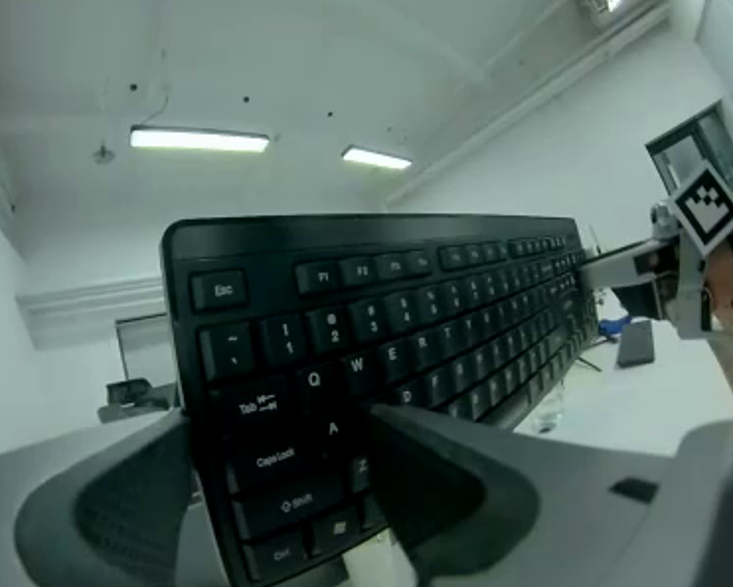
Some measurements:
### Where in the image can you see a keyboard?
[384, 317]

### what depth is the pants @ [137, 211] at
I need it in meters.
Not in frame

